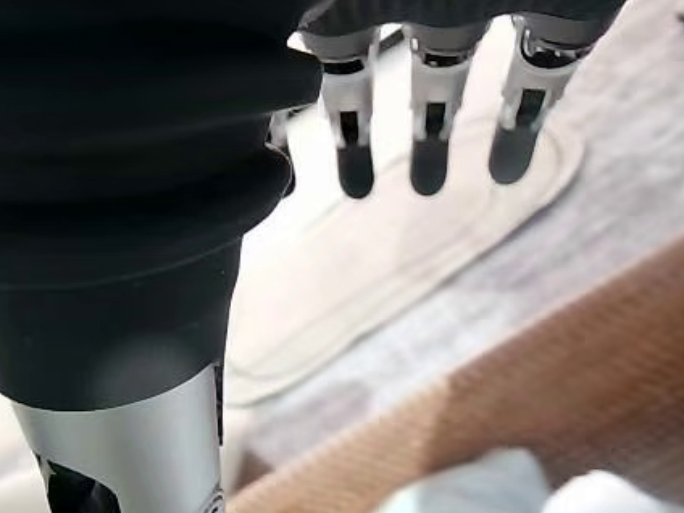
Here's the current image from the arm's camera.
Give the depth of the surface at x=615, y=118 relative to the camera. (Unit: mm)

836 mm.

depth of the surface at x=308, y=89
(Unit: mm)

70 mm.

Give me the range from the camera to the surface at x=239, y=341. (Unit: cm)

88.3 cm.

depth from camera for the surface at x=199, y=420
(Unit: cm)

9.0 cm.

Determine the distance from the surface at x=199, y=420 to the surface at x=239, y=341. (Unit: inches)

32.1 in.

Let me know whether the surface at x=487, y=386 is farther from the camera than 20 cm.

Yep.

